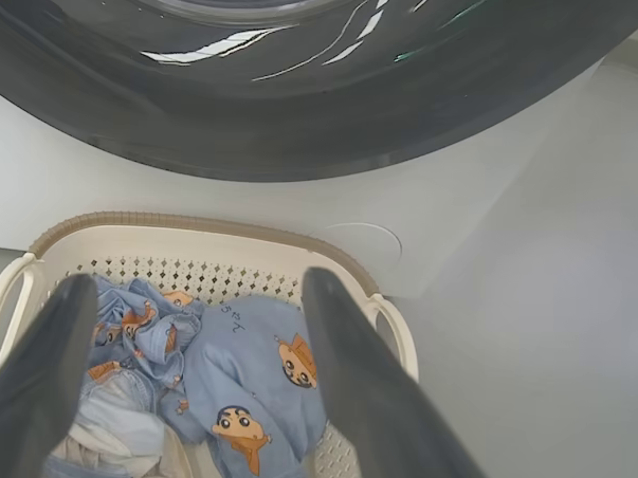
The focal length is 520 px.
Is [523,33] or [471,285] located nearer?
[523,33]

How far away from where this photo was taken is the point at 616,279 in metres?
0.75

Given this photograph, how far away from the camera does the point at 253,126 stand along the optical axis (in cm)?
34.2

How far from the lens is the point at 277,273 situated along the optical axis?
0.47 m

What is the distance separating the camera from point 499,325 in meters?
0.64

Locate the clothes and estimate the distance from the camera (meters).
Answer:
[225,374], 0.405 meters

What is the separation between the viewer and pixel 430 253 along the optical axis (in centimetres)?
53.4

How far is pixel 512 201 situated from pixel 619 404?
28.9 centimetres

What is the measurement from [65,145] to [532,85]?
0.33m

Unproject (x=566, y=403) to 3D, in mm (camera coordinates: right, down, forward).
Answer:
(245, 164, 597)

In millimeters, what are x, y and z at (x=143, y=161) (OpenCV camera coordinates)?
(-127, -56, 368)

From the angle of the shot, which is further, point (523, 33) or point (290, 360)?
point (290, 360)

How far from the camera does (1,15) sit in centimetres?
26.6

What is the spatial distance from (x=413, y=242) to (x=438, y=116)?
19.2cm

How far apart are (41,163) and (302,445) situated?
306mm

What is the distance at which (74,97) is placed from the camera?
312mm

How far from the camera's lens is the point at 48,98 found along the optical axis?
310 mm

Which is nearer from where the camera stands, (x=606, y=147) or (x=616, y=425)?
(x=616, y=425)
